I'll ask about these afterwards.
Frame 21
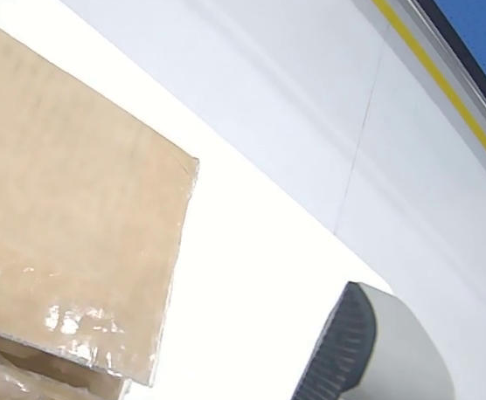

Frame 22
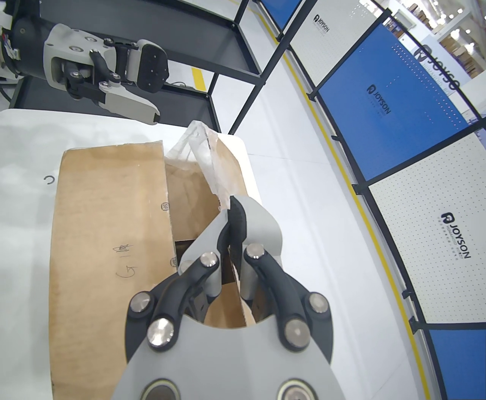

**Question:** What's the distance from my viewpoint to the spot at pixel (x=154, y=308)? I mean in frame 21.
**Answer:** About 173 mm from the camera.

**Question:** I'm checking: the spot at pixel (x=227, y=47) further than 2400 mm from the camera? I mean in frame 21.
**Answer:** no

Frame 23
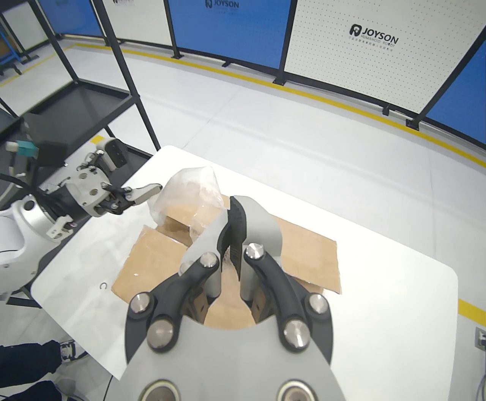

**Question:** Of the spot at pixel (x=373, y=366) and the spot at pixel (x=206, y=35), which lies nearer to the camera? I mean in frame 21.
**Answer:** The spot at pixel (x=373, y=366), it seems.

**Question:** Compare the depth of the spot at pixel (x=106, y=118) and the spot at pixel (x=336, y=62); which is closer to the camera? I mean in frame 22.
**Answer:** The spot at pixel (x=106, y=118) is closer.

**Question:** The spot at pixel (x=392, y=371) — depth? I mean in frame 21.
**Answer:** That's 89 mm.

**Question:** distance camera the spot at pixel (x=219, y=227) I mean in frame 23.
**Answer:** Estimated at 108 mm.

